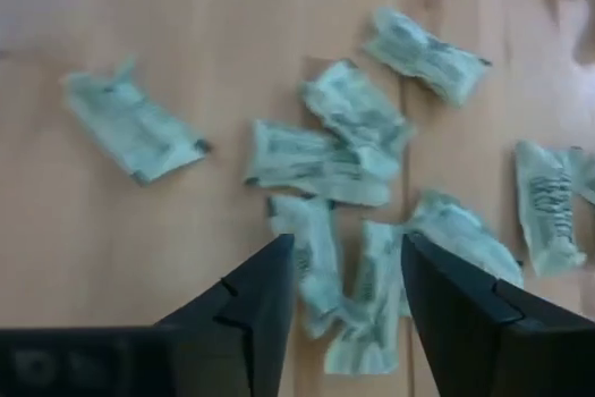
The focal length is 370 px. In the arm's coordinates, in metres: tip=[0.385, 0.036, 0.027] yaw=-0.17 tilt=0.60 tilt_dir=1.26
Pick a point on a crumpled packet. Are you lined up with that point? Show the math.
Crumpled packet: at (315, 261)
Spot straight below the gripper: (341, 259)
Gap right in the picture ≈ -0.010 m
Gap up in the picture ≈ -0.001 m
Picture right, in the arm's axes = (cos(yaw), sin(yaw)) = (cos(-0.17), sin(-0.17)) = (0.986, -0.169)
Picture up, in the arm's axes = (-sin(yaw), cos(yaw)) = (0.169, 0.986)
Move = gap right · picture right + gap up · picture up = -0.010 · (0.986, -0.169) + (-0.001) · (0.169, 0.986) = (-0.010, 0.001) m
Target = tip + move = (0.385, 0.036) + (-0.010, 0.001) = (0.375, 0.037) m
Distance to move = √((-0.010)² + 0.001²) = 0.010 m
Lined up (within 0.02 m)? 0.010 < 0.02, so yes
